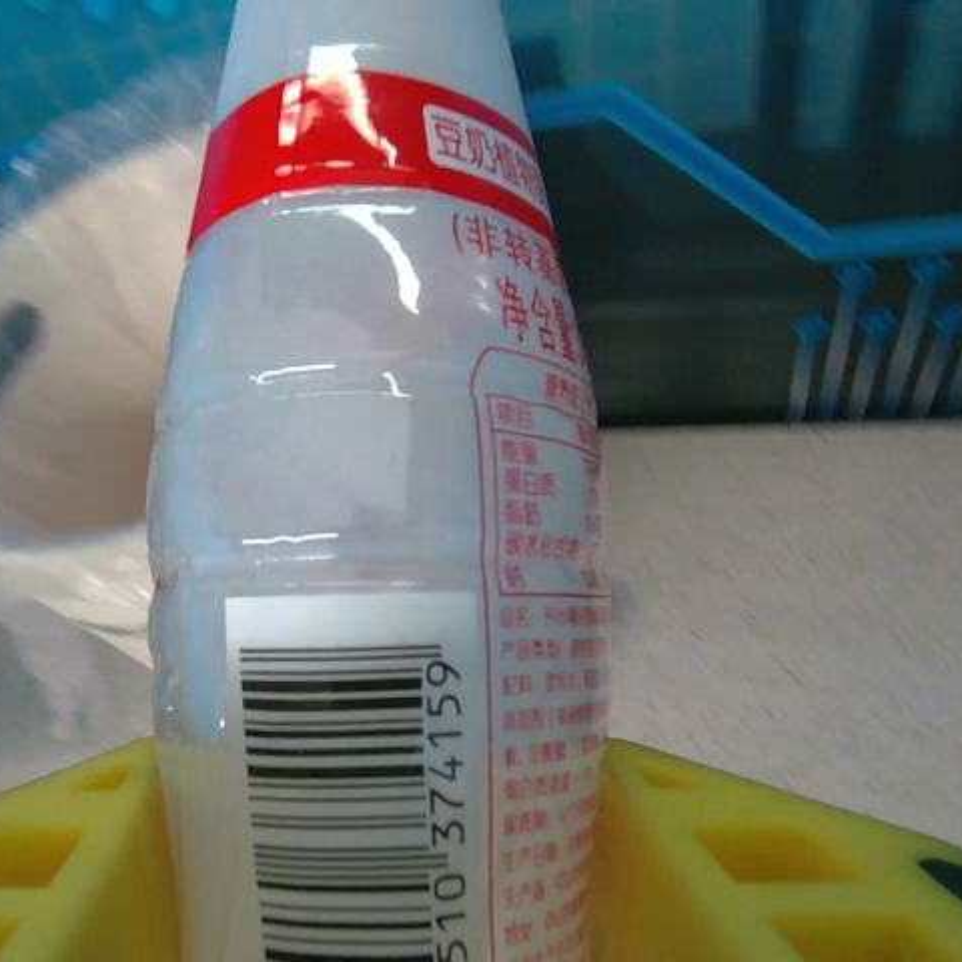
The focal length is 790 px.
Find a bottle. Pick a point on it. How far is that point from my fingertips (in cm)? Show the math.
Where the fingertips would meet: at (385, 780), depth ≈ 9.3 cm
Bottle: at (381, 612), depth ≈ 7.1 cm
Ahead = object depth − fingertip depth = 7.1 − 9.3 = -2.2 cm
Right of the fingertips ≈ -0.1 cm
Down from the fingertips ≈ -2.3 cm
Total distance = √(ahead² + right² + down²) = √((-2.2)² + (-0.1)² + (-2.3)²) = 3.2 cm
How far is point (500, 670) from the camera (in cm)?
7.3
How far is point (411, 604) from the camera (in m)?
0.071
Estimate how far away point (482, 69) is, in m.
0.094
